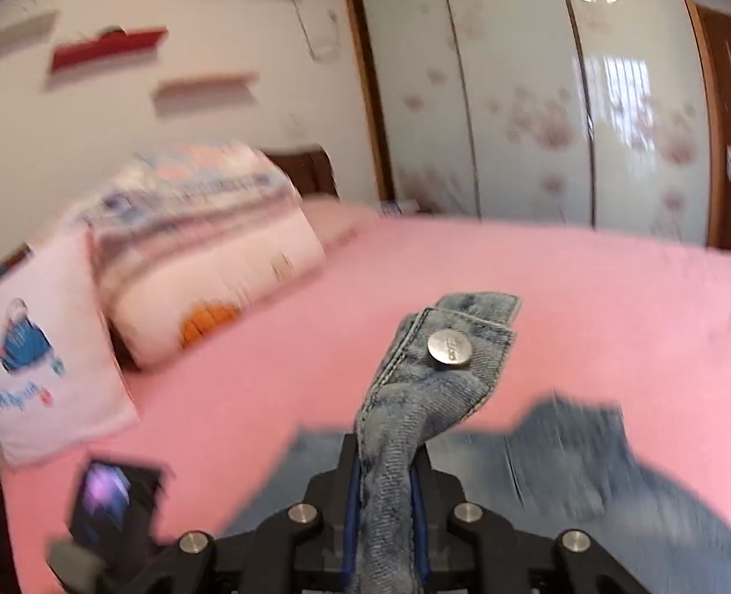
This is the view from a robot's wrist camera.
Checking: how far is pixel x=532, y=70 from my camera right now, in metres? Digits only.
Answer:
1.541
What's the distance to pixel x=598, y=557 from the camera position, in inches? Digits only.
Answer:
2.0
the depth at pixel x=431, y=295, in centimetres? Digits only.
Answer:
79.8
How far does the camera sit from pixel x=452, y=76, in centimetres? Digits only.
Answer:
185.2
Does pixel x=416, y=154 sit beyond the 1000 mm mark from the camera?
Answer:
Yes
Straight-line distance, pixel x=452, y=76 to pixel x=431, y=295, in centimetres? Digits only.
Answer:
177.4
